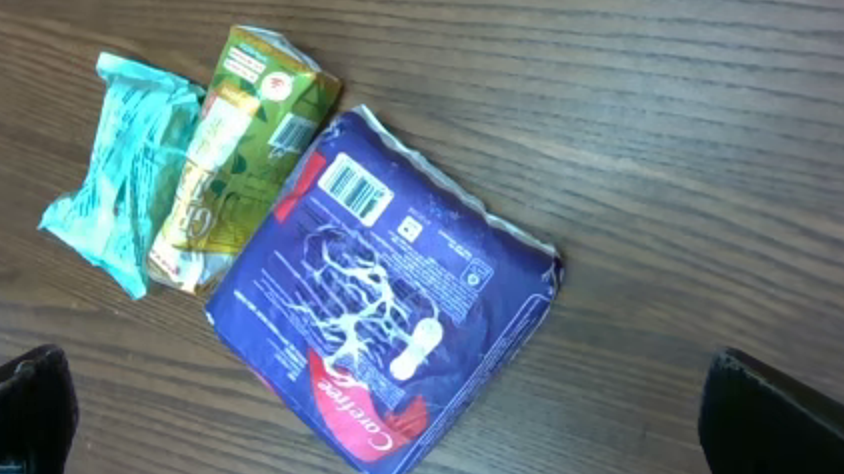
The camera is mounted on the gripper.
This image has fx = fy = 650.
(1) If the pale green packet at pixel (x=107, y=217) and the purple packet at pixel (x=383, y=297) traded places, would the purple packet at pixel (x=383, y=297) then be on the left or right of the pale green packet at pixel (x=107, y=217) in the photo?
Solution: Left.
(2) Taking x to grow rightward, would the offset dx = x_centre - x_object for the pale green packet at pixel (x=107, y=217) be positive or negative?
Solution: Positive.
